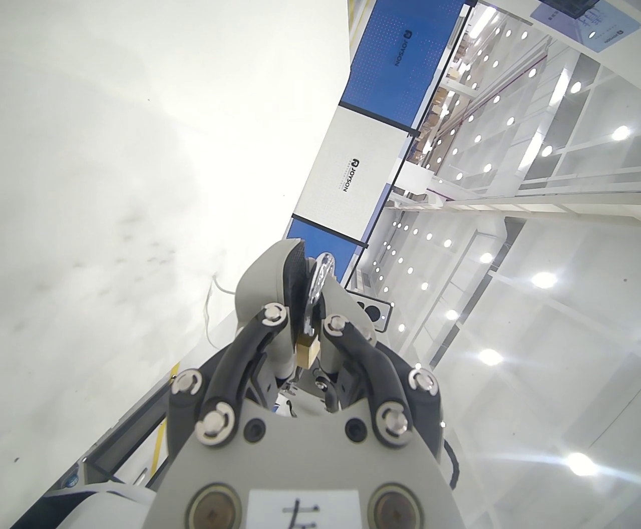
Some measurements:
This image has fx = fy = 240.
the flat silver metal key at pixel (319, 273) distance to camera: 0.4 ft.
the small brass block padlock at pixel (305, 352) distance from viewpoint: 0.4 ft.
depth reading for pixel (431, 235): 22.4 ft.
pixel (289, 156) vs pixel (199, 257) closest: Pixel (199, 257).
